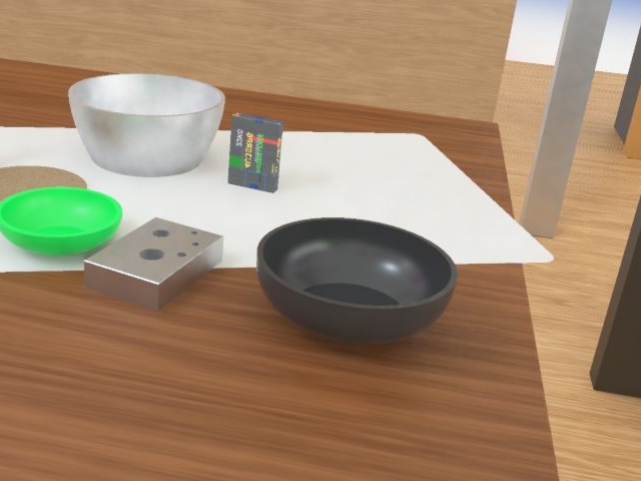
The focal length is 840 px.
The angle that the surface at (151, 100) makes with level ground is 75°.
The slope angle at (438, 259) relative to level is 86°.
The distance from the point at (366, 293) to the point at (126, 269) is 16.8 centimetres.
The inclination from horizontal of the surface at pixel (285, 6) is 90°.
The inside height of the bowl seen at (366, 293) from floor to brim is 4.0 centimetres.
